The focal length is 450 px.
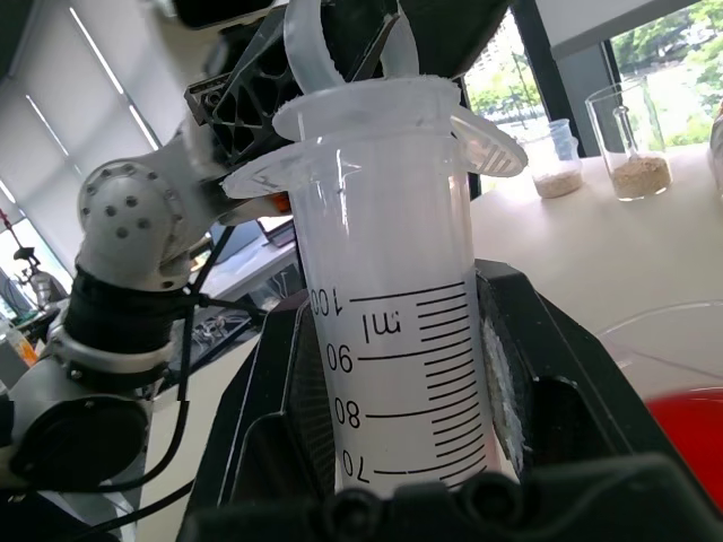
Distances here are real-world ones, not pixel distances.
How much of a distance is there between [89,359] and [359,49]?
231mm

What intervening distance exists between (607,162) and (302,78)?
53.1 centimetres

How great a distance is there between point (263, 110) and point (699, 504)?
9.8cm

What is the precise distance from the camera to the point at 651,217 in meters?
0.455

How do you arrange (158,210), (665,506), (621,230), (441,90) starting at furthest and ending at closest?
(621,230), (158,210), (441,90), (665,506)

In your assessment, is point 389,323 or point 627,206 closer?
point 389,323

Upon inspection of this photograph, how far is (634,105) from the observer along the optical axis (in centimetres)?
46.3

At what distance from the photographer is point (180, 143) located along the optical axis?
0.683ft

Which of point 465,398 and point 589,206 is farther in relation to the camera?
point 589,206

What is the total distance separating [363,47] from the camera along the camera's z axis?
0.080m

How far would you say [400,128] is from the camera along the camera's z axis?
7.3cm

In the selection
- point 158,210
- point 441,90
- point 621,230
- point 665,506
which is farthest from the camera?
point 621,230

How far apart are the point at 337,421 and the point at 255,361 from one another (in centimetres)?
2.1

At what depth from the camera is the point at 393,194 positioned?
0.244 ft

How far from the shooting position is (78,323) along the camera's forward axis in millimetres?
236

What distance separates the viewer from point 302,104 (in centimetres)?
7.6

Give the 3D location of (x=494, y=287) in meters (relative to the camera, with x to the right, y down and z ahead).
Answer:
(0.024, 0.003, 0.078)

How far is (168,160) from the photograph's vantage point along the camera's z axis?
0.687 ft

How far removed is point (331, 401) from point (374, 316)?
1.9 cm

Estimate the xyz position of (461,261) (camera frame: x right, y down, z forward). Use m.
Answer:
(0.019, -0.002, 0.080)

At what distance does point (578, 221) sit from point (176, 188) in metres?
0.466

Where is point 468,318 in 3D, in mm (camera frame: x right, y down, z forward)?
(20, 9, 80)

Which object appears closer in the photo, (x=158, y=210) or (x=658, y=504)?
(x=658, y=504)
